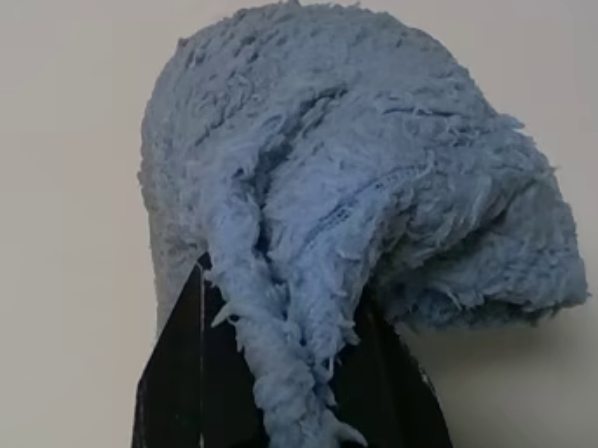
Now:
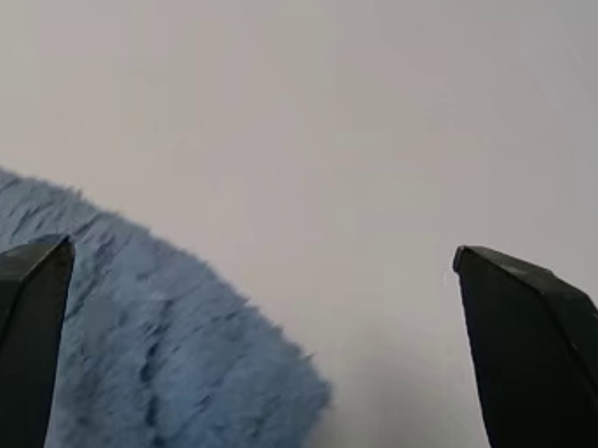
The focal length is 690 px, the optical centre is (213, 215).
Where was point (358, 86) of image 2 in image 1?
out of view
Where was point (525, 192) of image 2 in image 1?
out of view
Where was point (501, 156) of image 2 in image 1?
out of view
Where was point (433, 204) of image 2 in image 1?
out of view
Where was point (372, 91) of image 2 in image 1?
out of view
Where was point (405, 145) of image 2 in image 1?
out of view
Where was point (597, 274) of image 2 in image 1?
out of view
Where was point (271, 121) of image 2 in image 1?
out of view
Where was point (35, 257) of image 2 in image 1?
on the gripper
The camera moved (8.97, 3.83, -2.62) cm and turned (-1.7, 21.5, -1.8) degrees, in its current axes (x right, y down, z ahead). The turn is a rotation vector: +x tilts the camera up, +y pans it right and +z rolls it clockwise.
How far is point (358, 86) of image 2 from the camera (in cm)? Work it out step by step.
Same point in image 1: out of view, so can't triangulate
Depth ≈ 27.1 cm
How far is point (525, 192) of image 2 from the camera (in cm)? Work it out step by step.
Same point in image 1: out of view, so can't triangulate
Depth ≈ 26.0 cm
